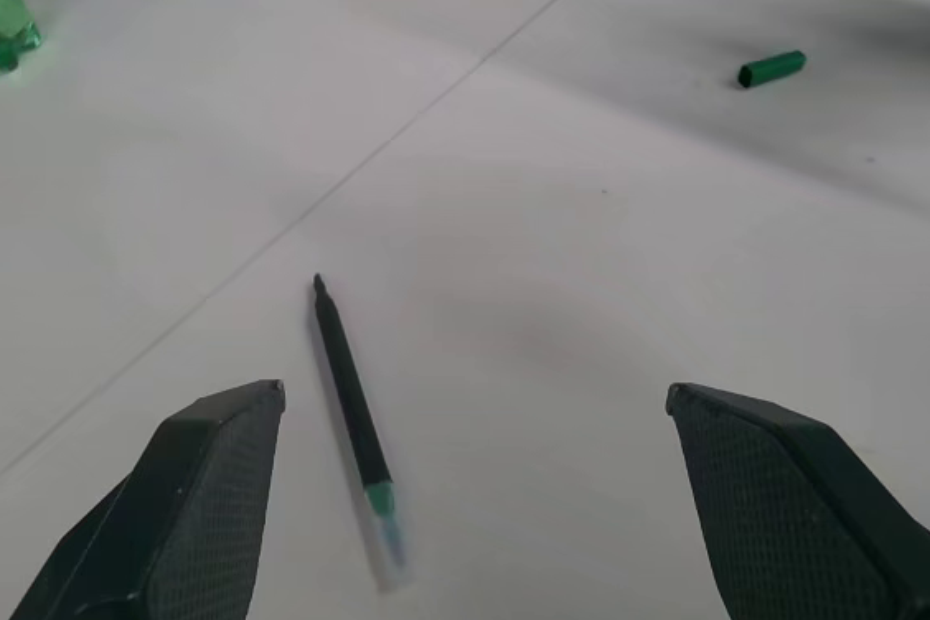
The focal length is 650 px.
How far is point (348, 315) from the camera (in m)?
0.264
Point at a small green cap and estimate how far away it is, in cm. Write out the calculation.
Position in the image: (770, 70)
Edge pixels: (737, 79), (805, 57)
Apparent span = √((805 - 737)² + (79 - 57)²) = 71 px
Real span ≈ 3.4 cm
Depth = focal length · real span / apparent span = 650 · 3.4 / 71 = 31.1 cm
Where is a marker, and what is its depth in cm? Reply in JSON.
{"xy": [378, 487], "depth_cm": 21.4}
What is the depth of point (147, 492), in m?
0.066
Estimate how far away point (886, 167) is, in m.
0.274
